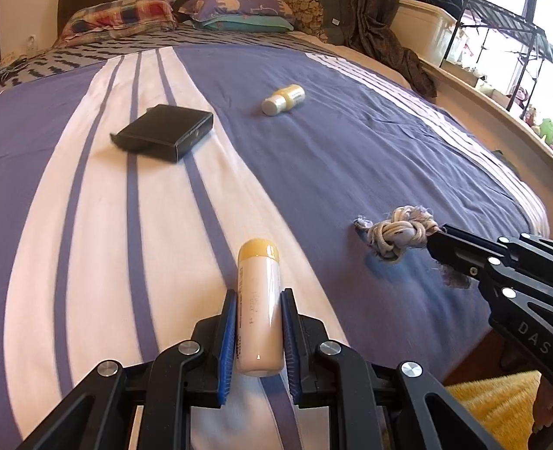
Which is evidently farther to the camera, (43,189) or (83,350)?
(43,189)

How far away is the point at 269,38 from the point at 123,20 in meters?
0.749

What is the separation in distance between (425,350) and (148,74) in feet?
1.894

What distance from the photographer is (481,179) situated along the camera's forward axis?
0.339 m

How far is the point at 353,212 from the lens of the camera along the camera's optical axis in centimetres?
20.0

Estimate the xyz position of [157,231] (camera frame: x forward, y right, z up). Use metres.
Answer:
(0.161, -0.076, -0.004)

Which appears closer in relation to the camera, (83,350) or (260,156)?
(83,350)

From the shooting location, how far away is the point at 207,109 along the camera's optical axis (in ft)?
0.995

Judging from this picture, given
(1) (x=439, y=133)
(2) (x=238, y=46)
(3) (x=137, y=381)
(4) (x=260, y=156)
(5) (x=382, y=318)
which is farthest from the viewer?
(2) (x=238, y=46)

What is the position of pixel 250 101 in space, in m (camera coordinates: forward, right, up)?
(0.339, -0.034, 0.169)

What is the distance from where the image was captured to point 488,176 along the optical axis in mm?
356

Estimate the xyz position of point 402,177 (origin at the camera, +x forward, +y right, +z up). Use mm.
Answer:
(255, 132, 50)

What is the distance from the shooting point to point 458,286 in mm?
141

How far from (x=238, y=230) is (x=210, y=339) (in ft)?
0.310

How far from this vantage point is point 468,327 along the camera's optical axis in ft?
0.547

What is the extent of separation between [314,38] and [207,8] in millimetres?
610

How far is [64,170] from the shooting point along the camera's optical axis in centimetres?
19.0

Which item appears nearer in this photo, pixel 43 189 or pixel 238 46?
pixel 43 189

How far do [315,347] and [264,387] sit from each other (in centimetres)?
5.3

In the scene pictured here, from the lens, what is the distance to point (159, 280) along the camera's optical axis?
0.135 m

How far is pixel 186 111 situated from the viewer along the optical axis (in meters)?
0.244

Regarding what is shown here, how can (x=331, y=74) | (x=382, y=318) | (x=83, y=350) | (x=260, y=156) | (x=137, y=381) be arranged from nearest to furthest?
(x=137, y=381), (x=83, y=350), (x=382, y=318), (x=260, y=156), (x=331, y=74)

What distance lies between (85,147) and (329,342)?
0.283 metres
